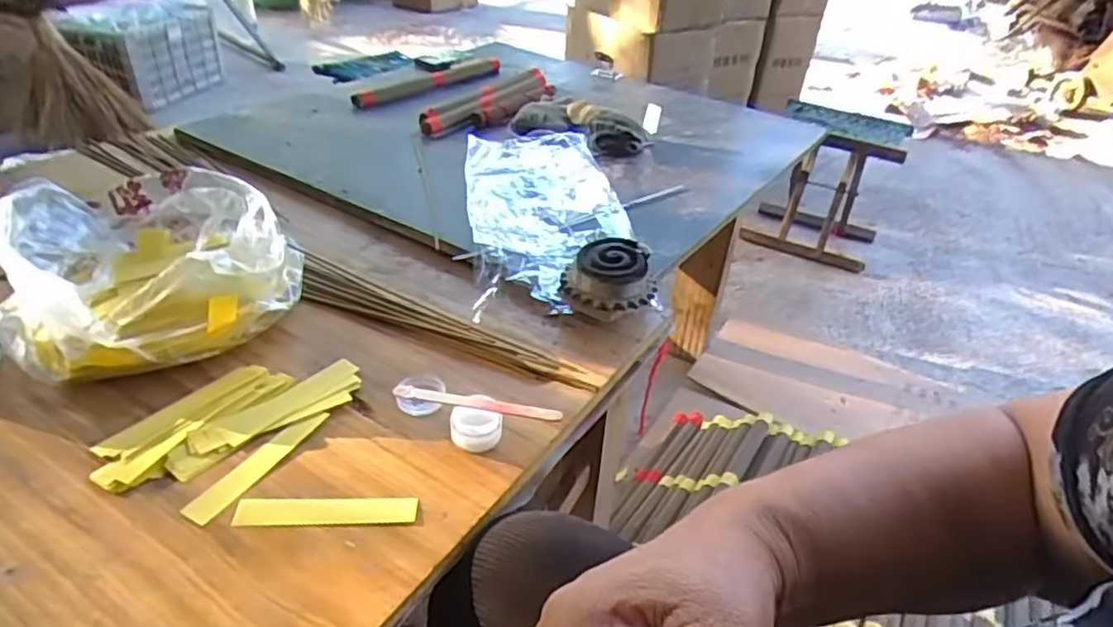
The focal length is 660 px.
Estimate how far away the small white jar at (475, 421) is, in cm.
48.7
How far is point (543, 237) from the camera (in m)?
0.752
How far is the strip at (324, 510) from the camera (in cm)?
42.9
